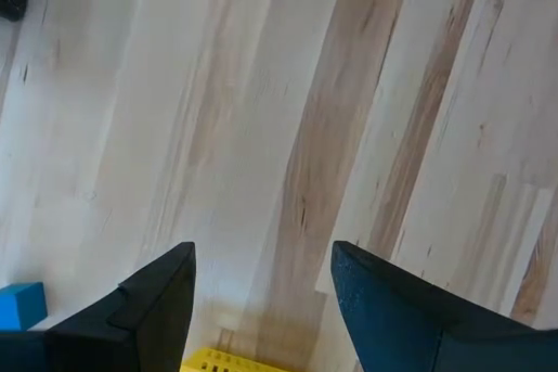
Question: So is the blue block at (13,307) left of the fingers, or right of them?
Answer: Left.

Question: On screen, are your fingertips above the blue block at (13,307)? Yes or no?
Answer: Yes.

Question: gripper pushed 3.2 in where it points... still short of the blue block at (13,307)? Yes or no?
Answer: Yes.

